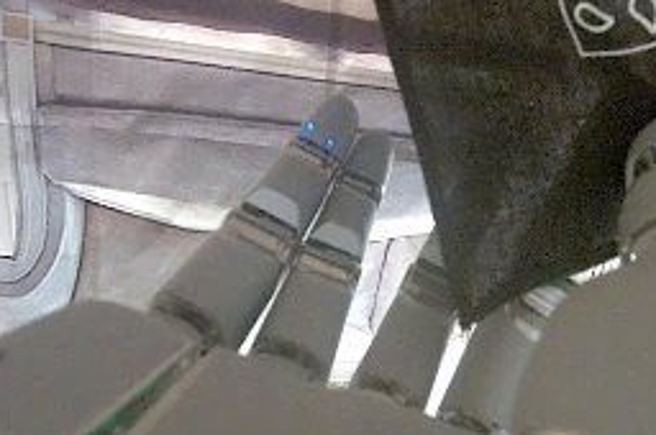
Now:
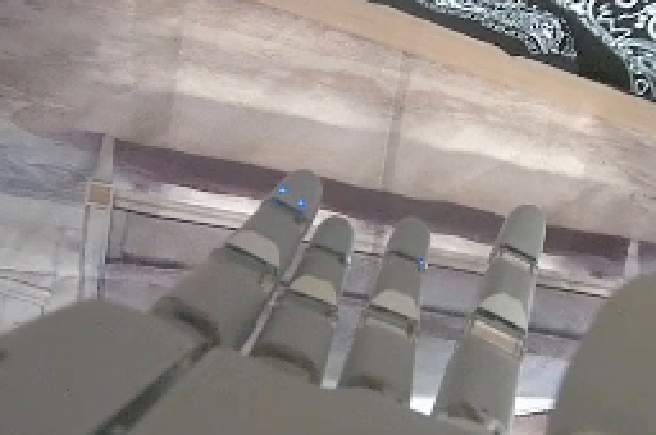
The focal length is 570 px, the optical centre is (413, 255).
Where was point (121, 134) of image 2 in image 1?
out of view
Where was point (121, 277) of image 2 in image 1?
[58, 121]
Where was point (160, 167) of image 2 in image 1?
out of view
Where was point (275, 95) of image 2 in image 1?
out of view
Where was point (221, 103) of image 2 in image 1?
out of view
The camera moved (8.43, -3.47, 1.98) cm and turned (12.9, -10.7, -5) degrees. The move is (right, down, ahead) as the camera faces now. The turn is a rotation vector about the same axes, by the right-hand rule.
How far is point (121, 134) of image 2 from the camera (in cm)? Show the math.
Same point in image 1: out of view, so can't triangulate
Depth by eye ≈ 61.2 cm
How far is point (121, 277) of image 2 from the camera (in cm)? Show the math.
Same point in image 1: (58, 121)
Lens distortion: small, but non-square pixels can throw off triangulation
Depth by eye ≈ 62.9 cm
